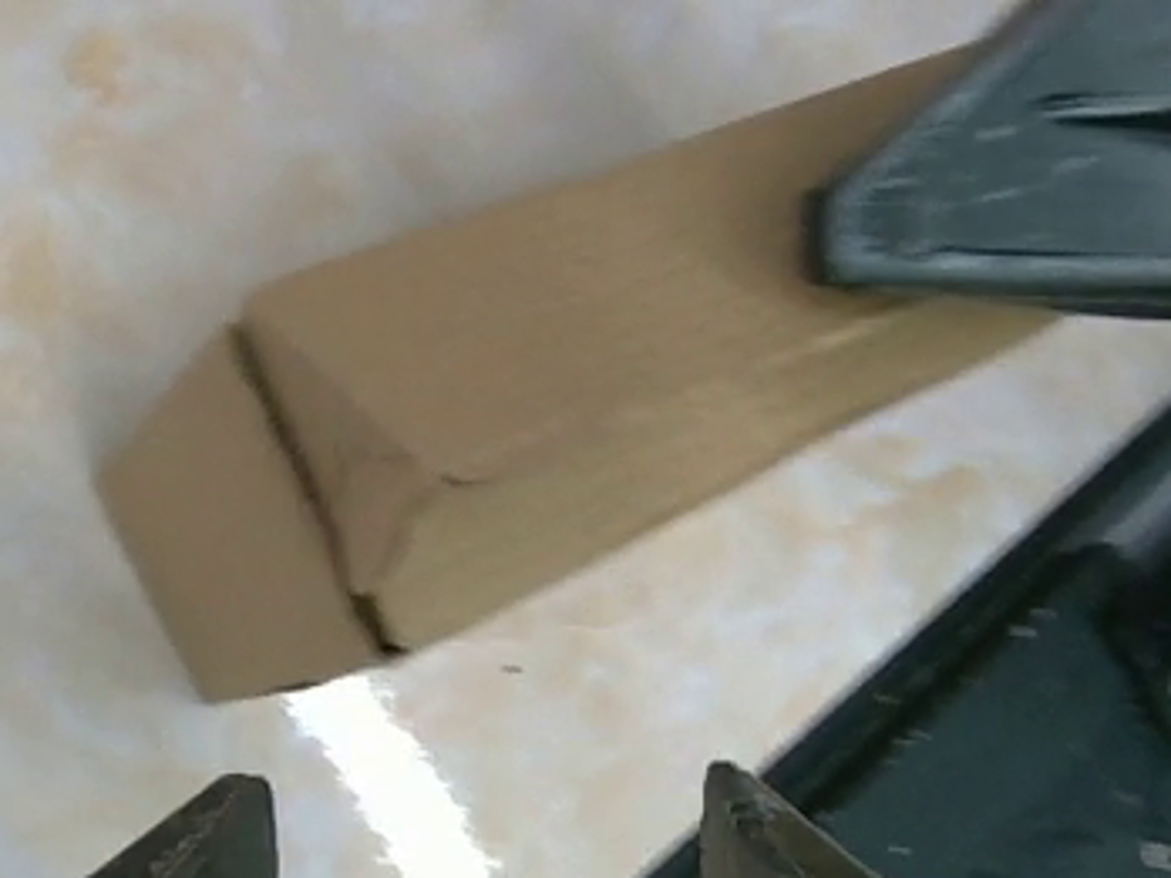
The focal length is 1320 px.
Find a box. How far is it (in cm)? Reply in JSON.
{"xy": [452, 412], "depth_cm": 16.1}
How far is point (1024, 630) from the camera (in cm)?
36.5
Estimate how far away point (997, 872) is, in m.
0.347
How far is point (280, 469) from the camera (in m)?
0.183
